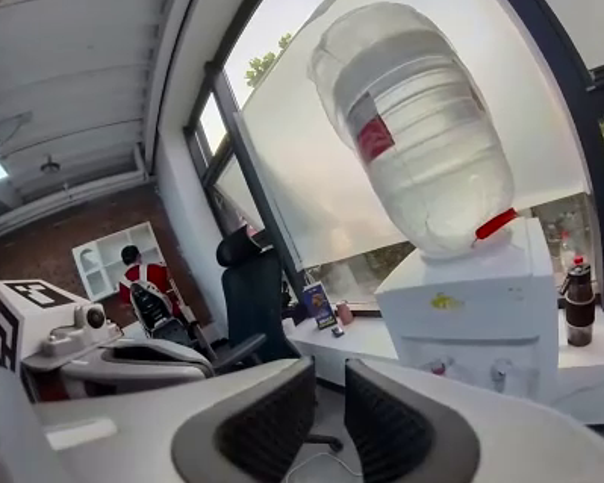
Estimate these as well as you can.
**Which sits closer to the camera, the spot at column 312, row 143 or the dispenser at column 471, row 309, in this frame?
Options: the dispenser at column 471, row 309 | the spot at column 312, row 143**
the dispenser at column 471, row 309

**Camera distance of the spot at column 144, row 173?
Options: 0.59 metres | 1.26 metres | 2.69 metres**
2.69 metres

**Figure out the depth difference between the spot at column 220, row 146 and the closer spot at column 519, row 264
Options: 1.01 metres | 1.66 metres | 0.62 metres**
1.66 metres

